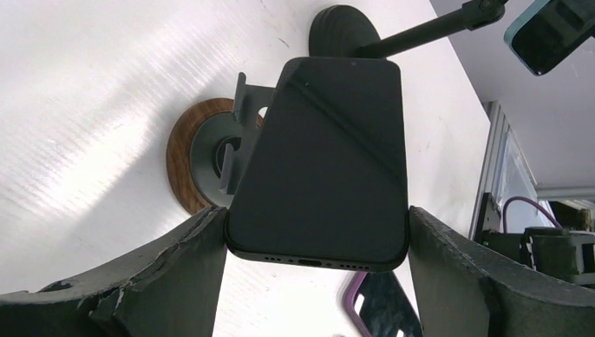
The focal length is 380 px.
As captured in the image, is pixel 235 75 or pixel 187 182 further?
pixel 235 75

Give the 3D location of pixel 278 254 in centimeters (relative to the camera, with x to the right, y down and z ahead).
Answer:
(-0.6, 2.9, 12.7)

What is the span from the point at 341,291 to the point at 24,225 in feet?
0.834

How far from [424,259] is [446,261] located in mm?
22

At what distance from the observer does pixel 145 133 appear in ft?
0.801

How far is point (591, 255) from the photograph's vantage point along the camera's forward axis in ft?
1.601

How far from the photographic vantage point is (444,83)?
1.820ft

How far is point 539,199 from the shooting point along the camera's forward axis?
0.874 meters

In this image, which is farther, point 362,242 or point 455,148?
point 455,148

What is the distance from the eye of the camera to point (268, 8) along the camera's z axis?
327 millimetres

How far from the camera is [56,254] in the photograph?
206 mm

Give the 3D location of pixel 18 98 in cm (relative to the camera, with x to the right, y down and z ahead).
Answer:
(-14.3, -3.6, 20.2)

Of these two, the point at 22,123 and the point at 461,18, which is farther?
the point at 461,18

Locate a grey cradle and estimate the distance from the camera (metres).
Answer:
[242,122], 0.220 metres

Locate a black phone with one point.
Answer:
[321,166]

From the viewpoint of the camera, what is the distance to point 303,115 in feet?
0.565

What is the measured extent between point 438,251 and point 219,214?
0.076 m

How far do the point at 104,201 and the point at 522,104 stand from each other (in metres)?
0.759

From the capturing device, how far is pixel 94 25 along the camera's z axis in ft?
0.753
